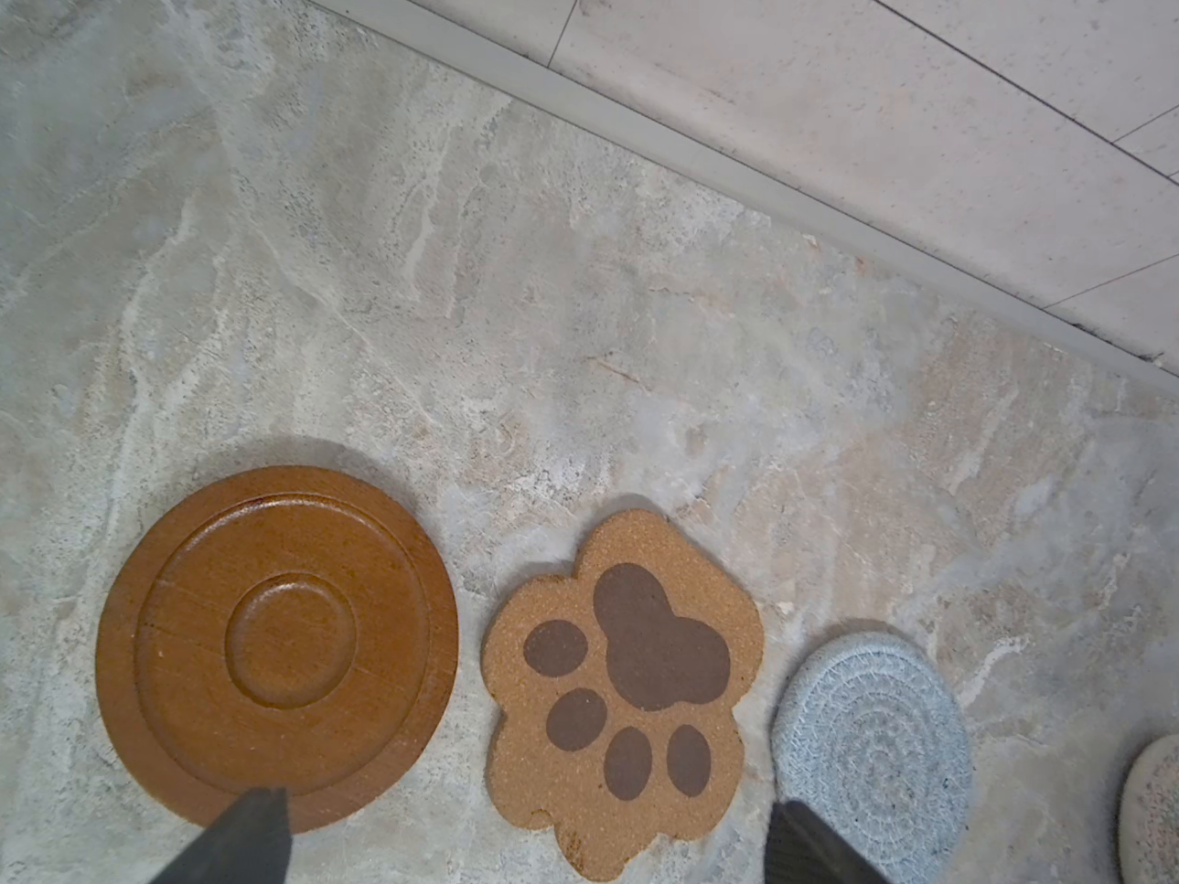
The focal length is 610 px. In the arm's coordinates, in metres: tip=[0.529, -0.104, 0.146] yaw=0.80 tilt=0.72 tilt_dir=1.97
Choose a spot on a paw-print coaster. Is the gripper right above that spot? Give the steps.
Paw-print coaster: at (622, 650)
Spot straight below the gripper: (416, 680)
Gap right in the picture ≈ 0.079 m
Gap up in the picture ≈ 0.006 m
Picture right, in the arm's axes = (cos(yaw), sin(yaw)) = (cos(0.80), sin(0.80)) = (0.697, 0.717)
Picture up, in the arm's axes = (-sin(yaw), cos(yaw)) = (-0.717, 0.697)
Move = gap right × picture right + gap up × picture up = 0.079 × (0.697, 0.717) + 0.006 × (-0.717, 0.697) = (0.051, 0.061) m
New position = tip + move = (0.529, -0.104) + (0.051, 0.061) = (0.580, -0.043) m
Distance to move = √(0.051² + 0.061²) = 0.080 m
Lined up (within 0.02 m)? 0.080 ≥ 0.02, so no
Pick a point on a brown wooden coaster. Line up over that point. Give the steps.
Brown wooden coaster: at (280, 631)
Spot straight below the gripper: (416, 680)
Gap right in the picture ≈ -0.046 m
Gap up in the picture ≈ 0.017 m
Picture right, in the arm's axes = (cos(yaw), sin(yaw)) = (cos(0.80), sin(0.80)) = (0.697, 0.717)
Picture up, in the arm's axes = (-sin(yaw), cos(yaw)) = (-0.717, 0.697)
Move = gap right × picture right + gap up × picture up = -0.046 × (0.697, 0.717) + 0.017 × (-0.717, 0.697) = (-0.044, -0.021) m
New position = tip + move = (0.529, -0.104) + (-0.044, -0.021) = (0.485, -0.125) m
Distance to move = √((-0.044)² + (-0.021)²) = 0.049 m
Lined up before moving (within 0.02 m)? 0.049 ≥ 0.02, so no
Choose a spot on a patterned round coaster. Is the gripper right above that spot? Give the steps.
Patterned round coaster: at (872, 753)
Spot straight below the gripper: (416, 680)
Gap right in the picture ≈ 0.200 m
Gap up in the picture ≈ -0.039 m
Picture right, in the arm's axes = (cos(yaw), sin(yaw)) = (cos(0.80), sin(0.80)) = (0.697, 0.717)
Picture up, in the arm's axes = (-sin(yaw), cos(yaw)) = (-0.717, 0.697)
Move = gap right × picture right + gap up × picture up = 0.200 × (0.697, 0.717) + (-0.039) × (-0.717, 0.697) = (0.167, 0.116) m
New position = tip + move = (0.529, -0.104) + (0.167, 0.116) = (0.696, 0.012) m
Distance to move = √(0.167² + 0.116²) = 0.203 m
Lined up (within 0.02 m)? 0.203 ≥ 0.02, so no
